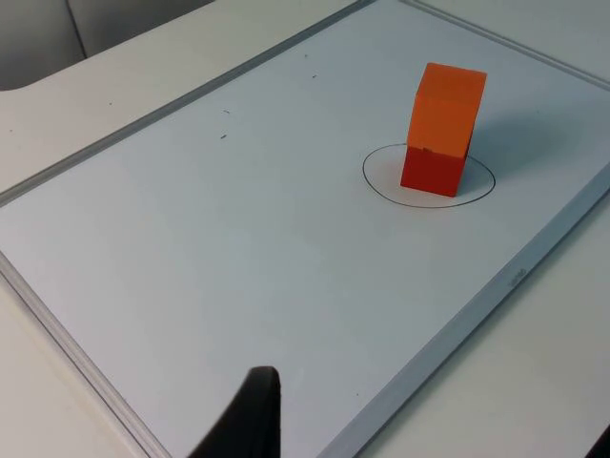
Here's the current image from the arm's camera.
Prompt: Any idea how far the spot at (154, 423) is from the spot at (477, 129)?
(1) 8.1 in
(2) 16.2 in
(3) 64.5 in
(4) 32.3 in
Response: 2

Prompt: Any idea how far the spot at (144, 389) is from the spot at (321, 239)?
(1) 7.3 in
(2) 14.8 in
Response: 1

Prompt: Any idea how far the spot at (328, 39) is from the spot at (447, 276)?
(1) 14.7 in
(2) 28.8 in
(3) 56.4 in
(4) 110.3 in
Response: 1

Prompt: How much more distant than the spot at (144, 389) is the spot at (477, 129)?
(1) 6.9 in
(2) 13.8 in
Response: 1

